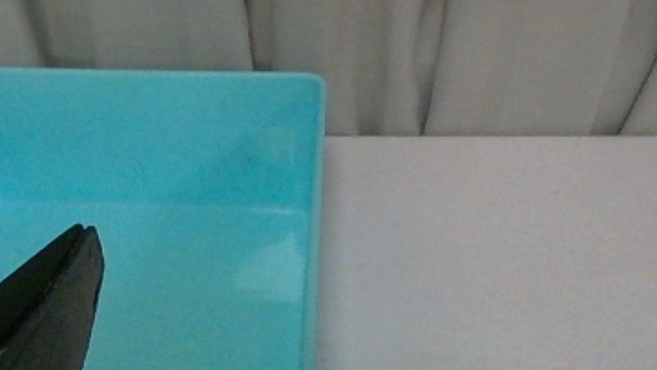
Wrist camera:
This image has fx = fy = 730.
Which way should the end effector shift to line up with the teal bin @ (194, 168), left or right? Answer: Left
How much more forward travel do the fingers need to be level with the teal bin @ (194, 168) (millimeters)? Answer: 297 mm
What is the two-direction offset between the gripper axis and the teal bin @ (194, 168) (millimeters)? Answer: 87 mm left; 213 mm down
